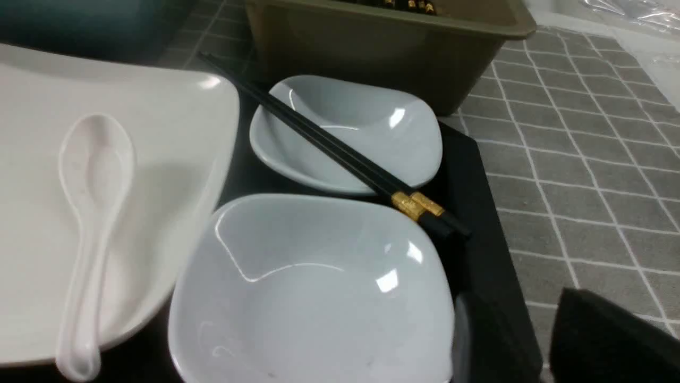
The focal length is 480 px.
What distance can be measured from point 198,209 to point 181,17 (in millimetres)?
271

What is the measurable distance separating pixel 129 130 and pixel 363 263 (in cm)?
18.8

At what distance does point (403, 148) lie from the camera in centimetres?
33.7

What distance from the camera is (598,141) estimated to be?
1.396 feet

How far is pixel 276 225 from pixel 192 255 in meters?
0.049

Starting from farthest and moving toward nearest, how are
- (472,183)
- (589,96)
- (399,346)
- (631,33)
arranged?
1. (631,33)
2. (589,96)
3. (472,183)
4. (399,346)

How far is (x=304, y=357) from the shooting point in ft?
0.768

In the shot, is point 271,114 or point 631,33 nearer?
point 271,114

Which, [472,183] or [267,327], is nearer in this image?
[267,327]

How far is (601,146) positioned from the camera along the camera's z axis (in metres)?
0.420

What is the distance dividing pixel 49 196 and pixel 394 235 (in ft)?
0.669

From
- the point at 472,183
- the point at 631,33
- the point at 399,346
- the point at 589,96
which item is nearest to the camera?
the point at 399,346

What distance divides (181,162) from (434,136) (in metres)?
0.172

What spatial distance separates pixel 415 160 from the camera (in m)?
0.322

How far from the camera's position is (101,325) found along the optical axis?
8.18 inches

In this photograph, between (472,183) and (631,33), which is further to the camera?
(631,33)

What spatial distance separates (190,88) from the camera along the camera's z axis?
1.159 feet

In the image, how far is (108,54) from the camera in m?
0.384

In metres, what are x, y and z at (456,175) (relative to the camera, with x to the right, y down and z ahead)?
(0.071, -0.016, 0.324)

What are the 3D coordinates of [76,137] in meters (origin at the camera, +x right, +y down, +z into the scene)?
(-0.165, -0.038, 0.292)

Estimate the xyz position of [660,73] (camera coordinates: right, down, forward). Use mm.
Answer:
(366, -149, 570)

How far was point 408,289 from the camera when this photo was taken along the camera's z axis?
25.4 centimetres

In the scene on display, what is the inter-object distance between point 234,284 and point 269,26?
0.191 metres
